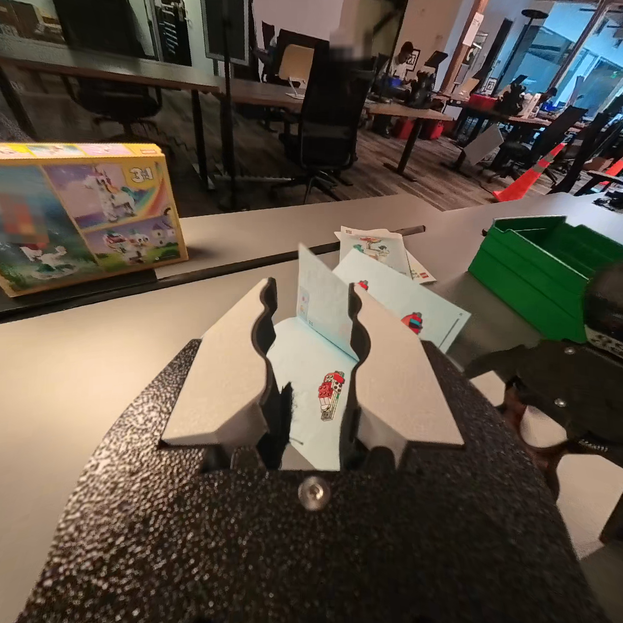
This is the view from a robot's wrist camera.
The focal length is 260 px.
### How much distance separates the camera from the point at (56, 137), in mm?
Maybe 2384 mm.

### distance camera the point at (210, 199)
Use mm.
About 2115 mm from the camera.

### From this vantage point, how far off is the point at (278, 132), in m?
About 3.795 m from the camera.

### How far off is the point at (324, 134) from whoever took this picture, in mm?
Around 1879 mm.

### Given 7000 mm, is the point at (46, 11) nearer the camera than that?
Yes

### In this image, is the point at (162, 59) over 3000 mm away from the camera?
Yes

